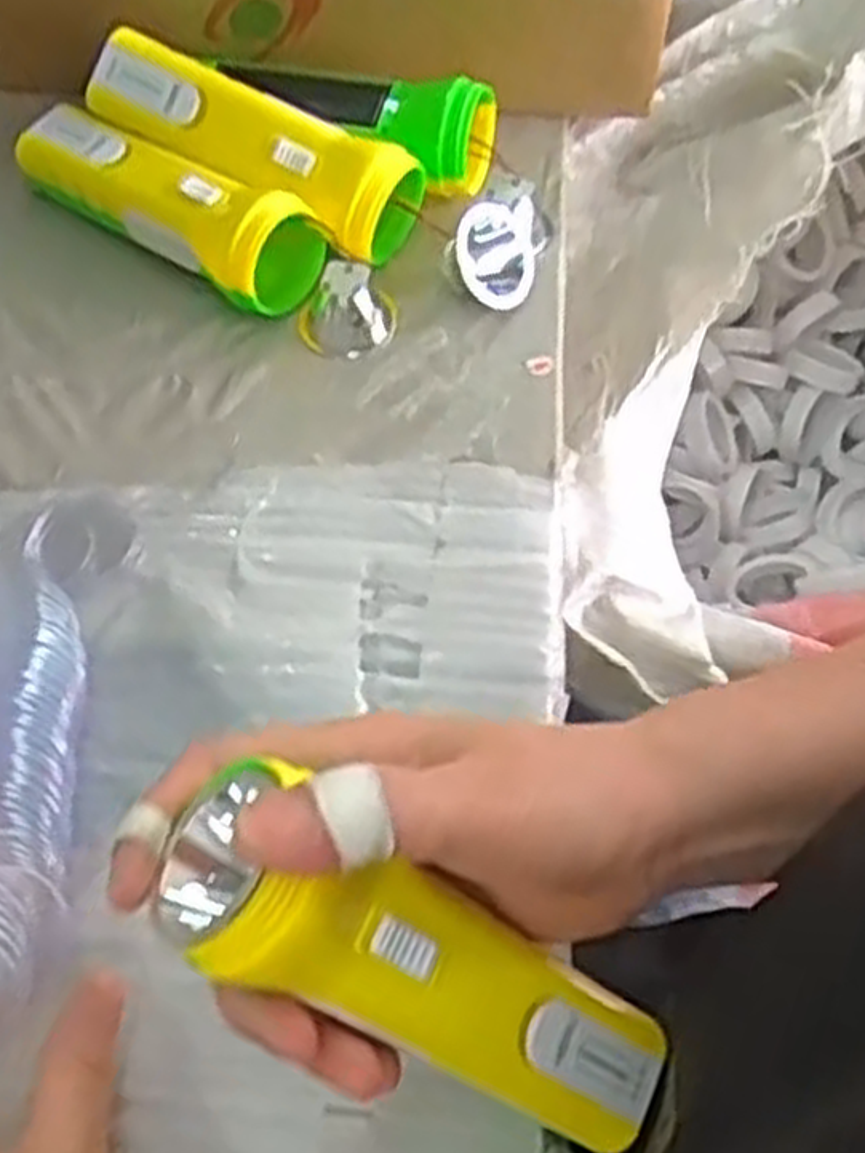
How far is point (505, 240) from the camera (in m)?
0.546
